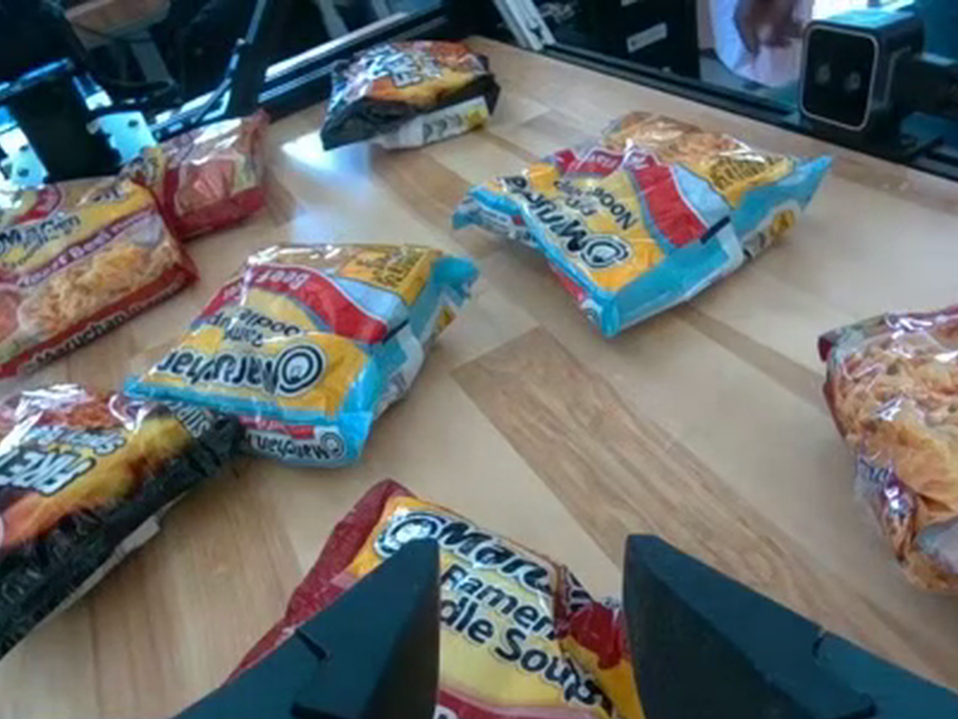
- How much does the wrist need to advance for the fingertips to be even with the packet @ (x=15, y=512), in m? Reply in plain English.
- The fingertips would draw level with the packet @ (x=15, y=512) after a forward move of 0.143 meters.
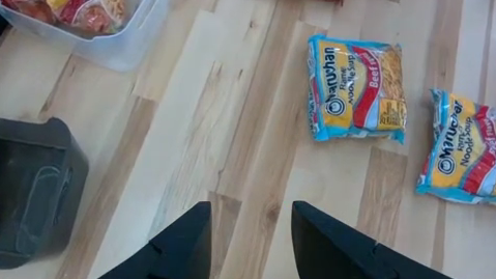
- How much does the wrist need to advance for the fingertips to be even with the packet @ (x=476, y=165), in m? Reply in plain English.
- The fingertips would draw level with the packet @ (x=476, y=165) after a forward move of 0.257 meters.
